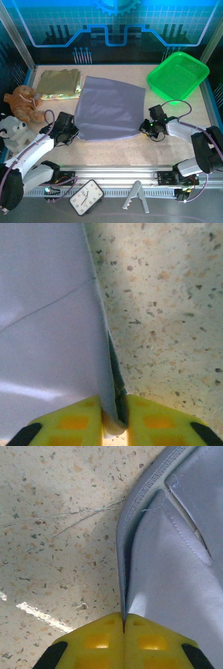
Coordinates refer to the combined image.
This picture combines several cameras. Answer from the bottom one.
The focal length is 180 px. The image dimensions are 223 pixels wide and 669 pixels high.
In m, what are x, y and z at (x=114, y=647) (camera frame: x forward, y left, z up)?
(0.061, -0.001, -0.030)

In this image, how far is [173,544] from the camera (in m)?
0.144

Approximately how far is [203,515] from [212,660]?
0.168 m

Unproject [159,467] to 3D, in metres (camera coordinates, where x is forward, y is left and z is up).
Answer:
(0.122, -0.033, 0.062)

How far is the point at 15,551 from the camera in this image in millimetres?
106

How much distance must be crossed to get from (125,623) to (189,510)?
0.109 meters

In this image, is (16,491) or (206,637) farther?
(206,637)

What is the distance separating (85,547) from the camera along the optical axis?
12.0 cm

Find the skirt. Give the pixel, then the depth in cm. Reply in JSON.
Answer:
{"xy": [195, 539], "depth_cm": 15.1}

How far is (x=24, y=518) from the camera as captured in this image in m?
0.103

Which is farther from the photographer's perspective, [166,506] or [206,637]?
[206,637]

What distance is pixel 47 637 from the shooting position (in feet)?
0.413

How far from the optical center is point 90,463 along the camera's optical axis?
10.8 centimetres

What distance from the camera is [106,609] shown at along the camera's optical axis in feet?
0.452

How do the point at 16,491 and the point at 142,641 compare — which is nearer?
the point at 142,641

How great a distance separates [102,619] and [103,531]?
6.1 cm

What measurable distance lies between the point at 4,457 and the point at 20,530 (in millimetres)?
37

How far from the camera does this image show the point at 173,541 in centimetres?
14.4
